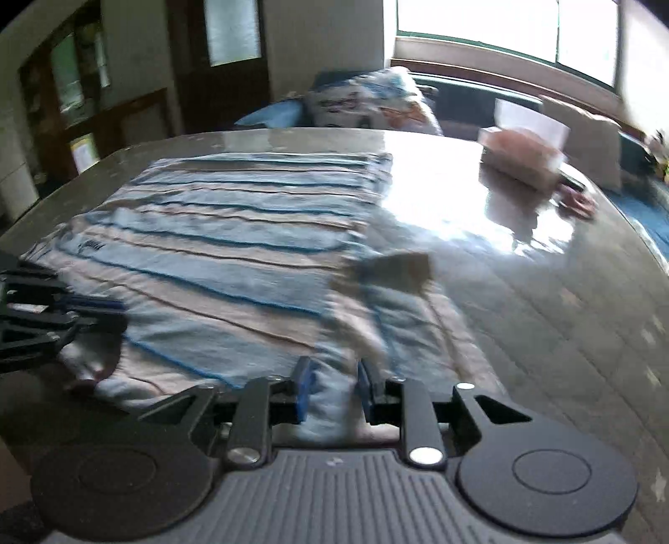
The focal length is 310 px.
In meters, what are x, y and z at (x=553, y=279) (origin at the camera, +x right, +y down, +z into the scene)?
(0.198, -0.009, 0.229)

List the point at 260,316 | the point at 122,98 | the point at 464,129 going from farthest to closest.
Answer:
the point at 122,98
the point at 464,129
the point at 260,316

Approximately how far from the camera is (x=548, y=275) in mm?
234

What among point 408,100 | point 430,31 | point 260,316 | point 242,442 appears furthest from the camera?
point 430,31

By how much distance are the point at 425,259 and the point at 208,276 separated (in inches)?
6.87

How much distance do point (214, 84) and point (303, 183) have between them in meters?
2.434

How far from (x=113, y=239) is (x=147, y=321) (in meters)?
0.184

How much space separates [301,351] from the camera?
7.29 inches

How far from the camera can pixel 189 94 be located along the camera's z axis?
2.003 meters

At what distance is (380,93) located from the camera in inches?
53.40

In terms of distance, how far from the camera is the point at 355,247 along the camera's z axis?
254mm

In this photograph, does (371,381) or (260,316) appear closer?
(371,381)

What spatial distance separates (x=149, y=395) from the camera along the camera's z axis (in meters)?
0.159

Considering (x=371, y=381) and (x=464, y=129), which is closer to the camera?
(x=371, y=381)

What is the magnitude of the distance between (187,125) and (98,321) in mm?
2620

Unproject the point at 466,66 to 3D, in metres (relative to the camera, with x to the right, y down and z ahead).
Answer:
(1.030, -1.727, 1.781)

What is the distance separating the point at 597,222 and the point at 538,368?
0.308m

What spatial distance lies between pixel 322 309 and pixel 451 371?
93 mm

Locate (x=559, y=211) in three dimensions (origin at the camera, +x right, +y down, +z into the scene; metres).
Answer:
(0.300, -0.104, 0.323)

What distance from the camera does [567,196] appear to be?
33.0cm

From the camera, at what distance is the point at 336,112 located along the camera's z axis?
1.381 meters

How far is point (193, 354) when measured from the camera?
18.4 centimetres

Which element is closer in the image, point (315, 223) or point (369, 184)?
point (315, 223)
